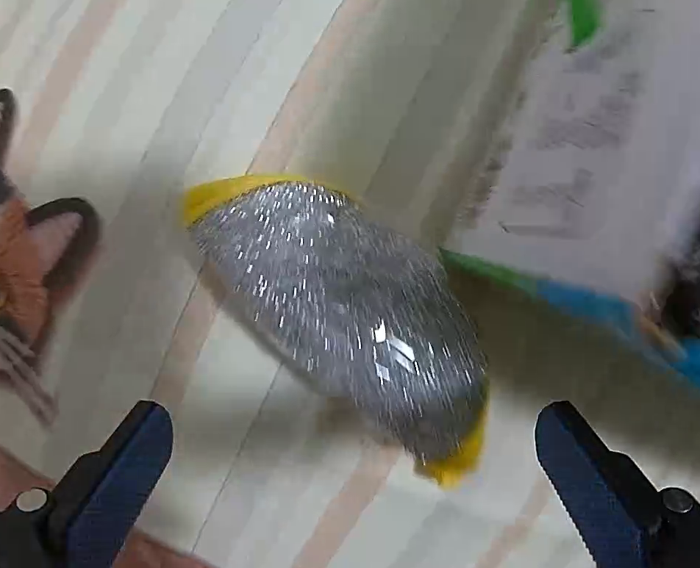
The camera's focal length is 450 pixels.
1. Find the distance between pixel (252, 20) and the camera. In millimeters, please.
147
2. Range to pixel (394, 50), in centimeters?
15.3
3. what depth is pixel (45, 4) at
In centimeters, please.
13.4
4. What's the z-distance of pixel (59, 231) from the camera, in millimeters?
150
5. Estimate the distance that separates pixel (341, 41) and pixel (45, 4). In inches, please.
5.4
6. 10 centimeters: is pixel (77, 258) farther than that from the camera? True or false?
true
